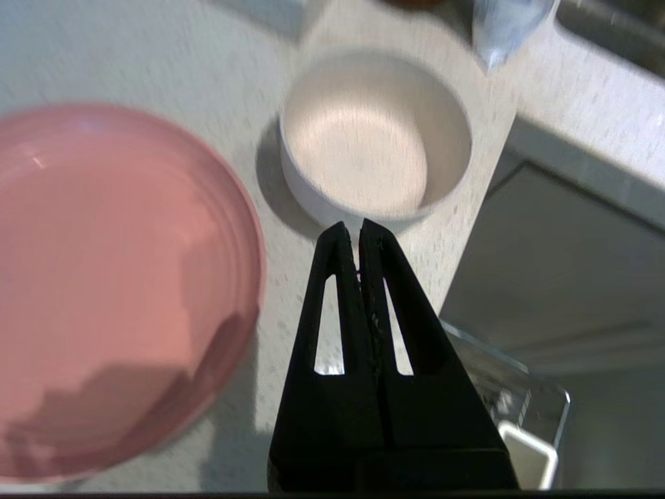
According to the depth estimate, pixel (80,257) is 25 cm from the camera.
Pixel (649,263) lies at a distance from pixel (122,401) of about 47 cm.
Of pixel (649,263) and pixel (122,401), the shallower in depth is pixel (122,401).
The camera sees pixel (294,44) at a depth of 32 cm.
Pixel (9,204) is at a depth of 25 cm.
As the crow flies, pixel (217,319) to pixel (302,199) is 8 cm.
